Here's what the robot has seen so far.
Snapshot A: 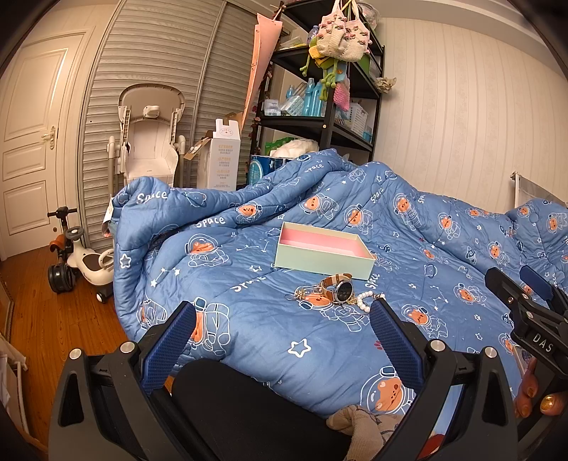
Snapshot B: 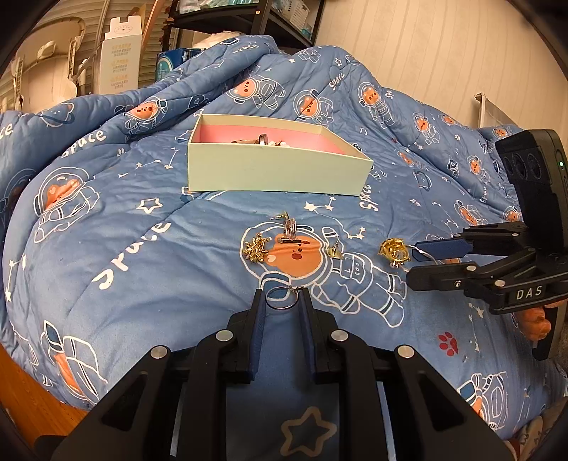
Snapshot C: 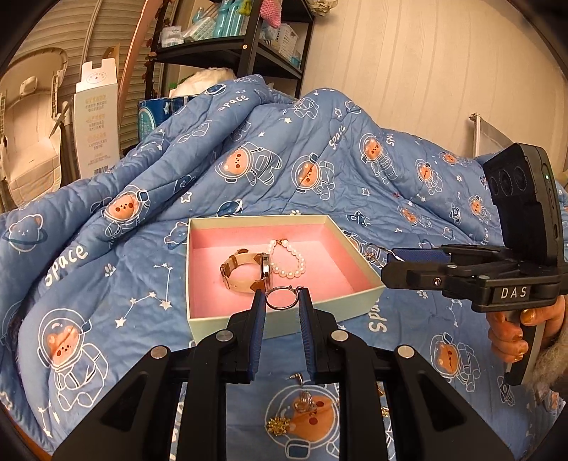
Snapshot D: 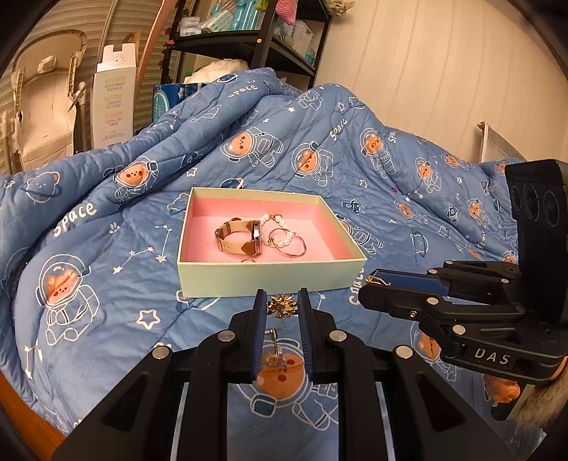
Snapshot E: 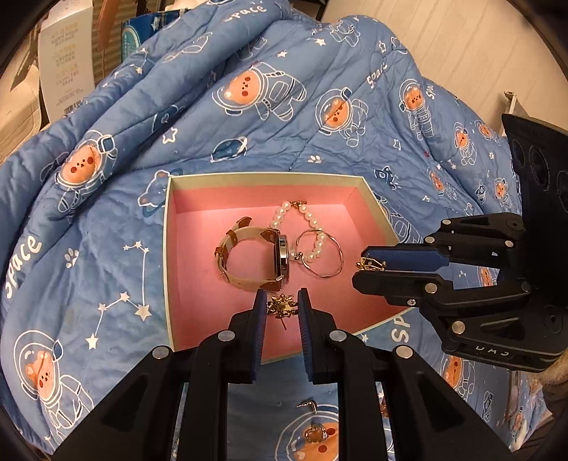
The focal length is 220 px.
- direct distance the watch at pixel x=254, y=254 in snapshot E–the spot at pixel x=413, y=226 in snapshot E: 0.238 metres
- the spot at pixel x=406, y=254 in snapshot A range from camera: 0.603 metres
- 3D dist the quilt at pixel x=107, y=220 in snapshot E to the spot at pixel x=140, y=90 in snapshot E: 0.139 metres
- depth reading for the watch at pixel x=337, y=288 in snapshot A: 0.341 metres
